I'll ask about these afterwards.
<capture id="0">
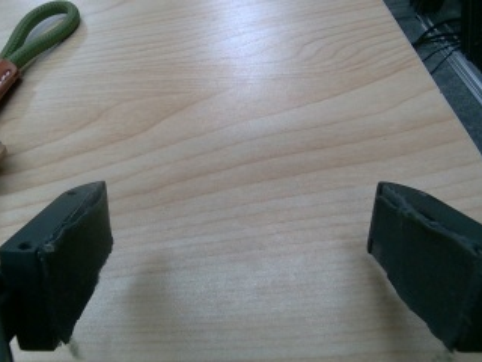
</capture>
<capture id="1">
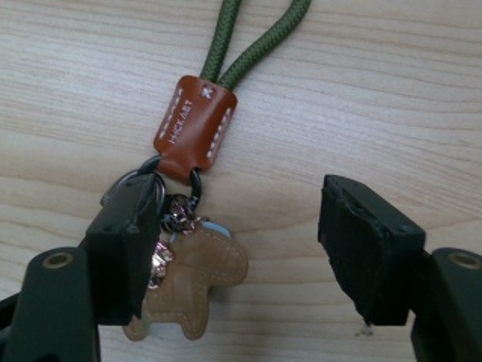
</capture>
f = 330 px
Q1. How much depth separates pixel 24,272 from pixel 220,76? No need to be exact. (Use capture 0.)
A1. 10 centimetres

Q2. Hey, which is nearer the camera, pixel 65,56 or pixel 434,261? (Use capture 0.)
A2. pixel 434,261

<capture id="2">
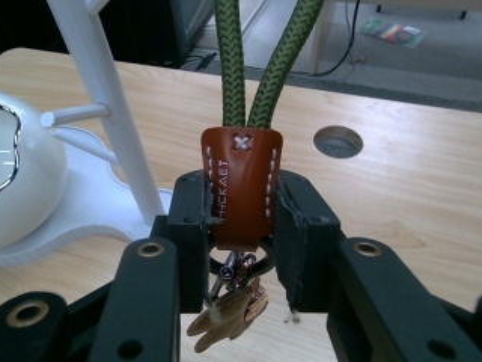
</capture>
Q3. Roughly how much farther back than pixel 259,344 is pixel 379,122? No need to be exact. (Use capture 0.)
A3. 4 centimetres

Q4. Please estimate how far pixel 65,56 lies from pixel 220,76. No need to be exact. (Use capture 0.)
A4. 9 centimetres

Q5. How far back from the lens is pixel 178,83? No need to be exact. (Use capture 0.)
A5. 16 centimetres

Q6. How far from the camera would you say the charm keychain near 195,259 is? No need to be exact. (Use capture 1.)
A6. 13 centimetres

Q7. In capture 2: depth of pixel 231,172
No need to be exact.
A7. 9 centimetres

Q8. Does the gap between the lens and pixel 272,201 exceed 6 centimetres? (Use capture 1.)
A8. yes

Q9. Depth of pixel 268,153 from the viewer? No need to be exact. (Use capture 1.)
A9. 14 centimetres

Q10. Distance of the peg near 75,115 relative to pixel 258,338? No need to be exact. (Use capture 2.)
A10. 18 centimetres

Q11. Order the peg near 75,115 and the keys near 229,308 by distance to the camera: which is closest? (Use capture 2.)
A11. the keys

